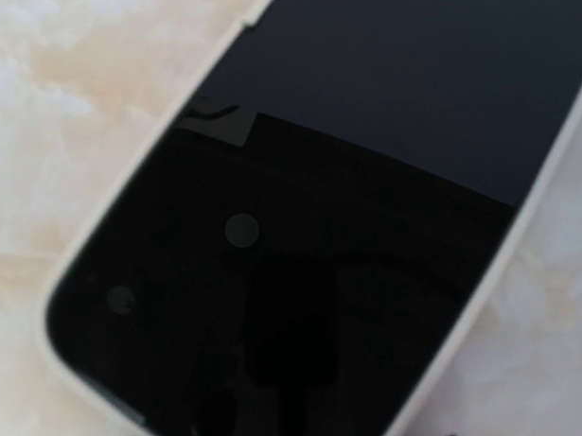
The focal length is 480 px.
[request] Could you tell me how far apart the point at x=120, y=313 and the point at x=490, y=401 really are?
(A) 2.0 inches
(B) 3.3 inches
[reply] B
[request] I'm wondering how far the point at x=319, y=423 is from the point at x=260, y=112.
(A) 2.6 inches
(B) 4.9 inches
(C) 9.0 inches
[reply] A
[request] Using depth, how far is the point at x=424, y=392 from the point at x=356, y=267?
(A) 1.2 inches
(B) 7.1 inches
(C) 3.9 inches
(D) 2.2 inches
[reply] A
